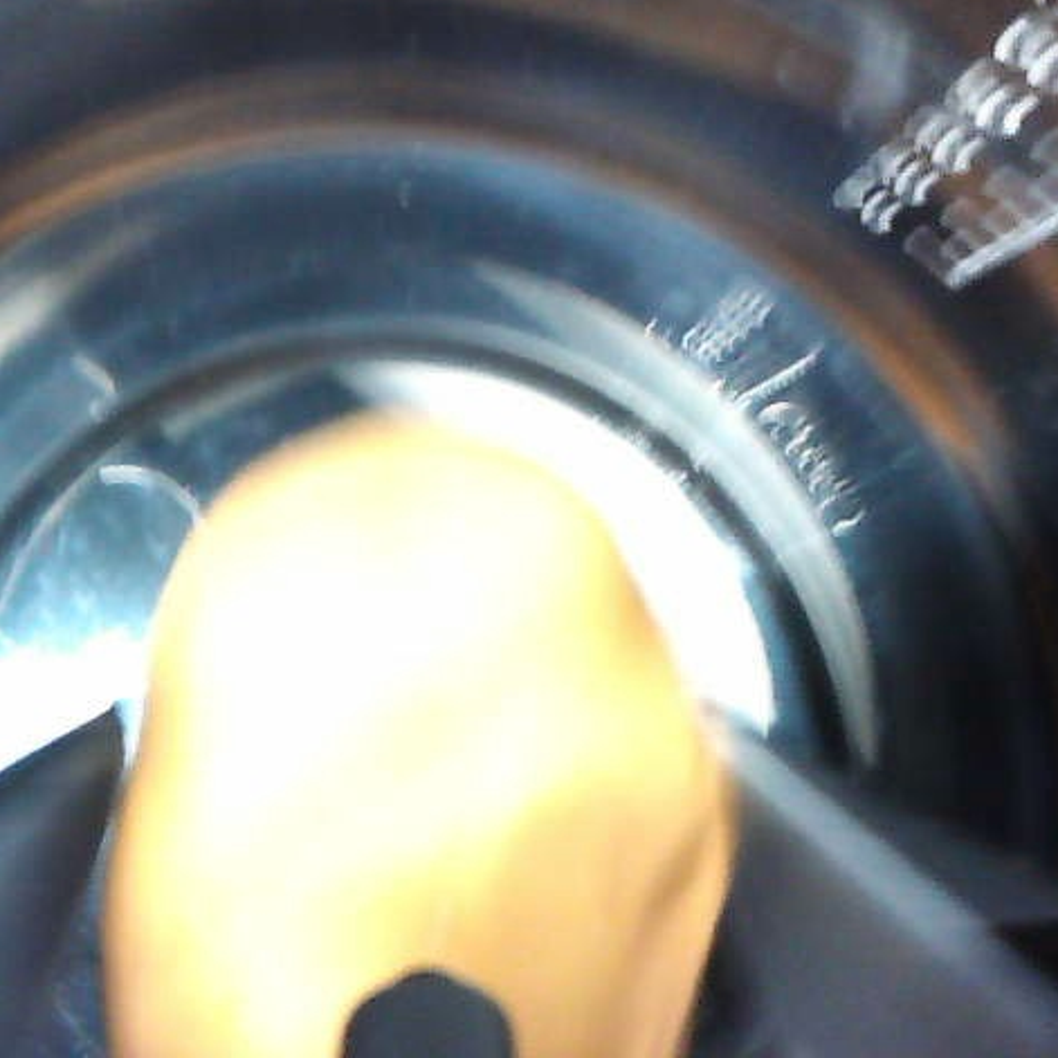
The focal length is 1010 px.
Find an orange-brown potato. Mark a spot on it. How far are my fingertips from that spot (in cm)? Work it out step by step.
Where the fingertips would meet: pixel (410, 711), depth ~ 13.4 cm
Orange-brown potato: pixel (425, 753), depth ~ 8.4 cm
Forward = object depth - fingertip depth = 8.4 - 13.4 = -5.0 cm
Right of the fingertips ~ 0.1 cm
Down from the fingertips ~ -0.6 cm
Distance = sqrt(forward**2 + right**2 + down**2) = sqrt((-5.0)**2 + 0.1**2 + (-0.6)**2) = 5.0 cm
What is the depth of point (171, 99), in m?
0.129
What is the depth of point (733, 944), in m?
0.122
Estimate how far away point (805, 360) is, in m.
0.141
